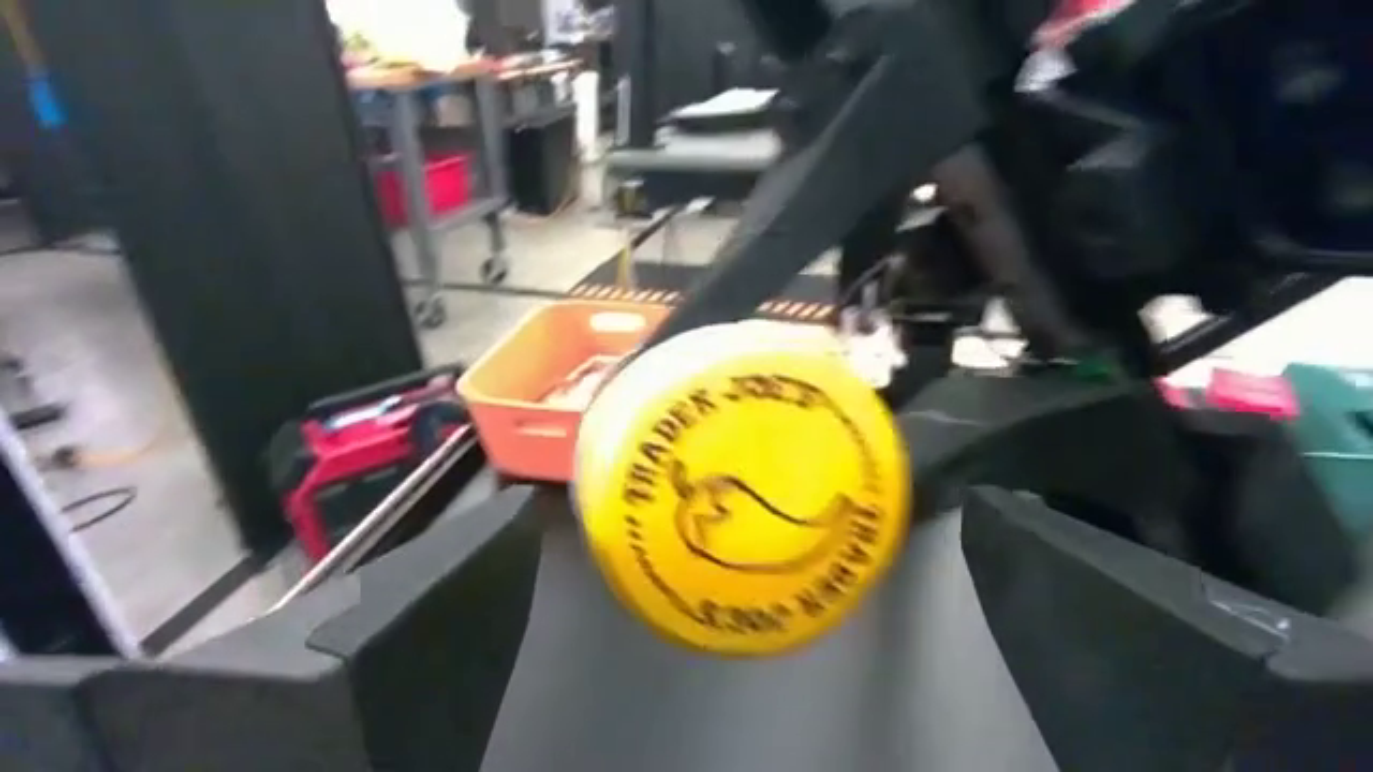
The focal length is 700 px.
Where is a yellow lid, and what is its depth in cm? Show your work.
Location: (741, 483)
Opposite edges: (670, 340), (817, 634)
Size in the image = √((817 − 670)² + (634 − 340)²) = 329 px
True size ≈ 4.6 cm
Distance = focal length × true size ÷ size in the image = 700 × 4.6 ÷ 329 = 9.8 cm
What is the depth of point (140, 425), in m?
2.266
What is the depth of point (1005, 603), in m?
0.094
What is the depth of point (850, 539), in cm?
9.7
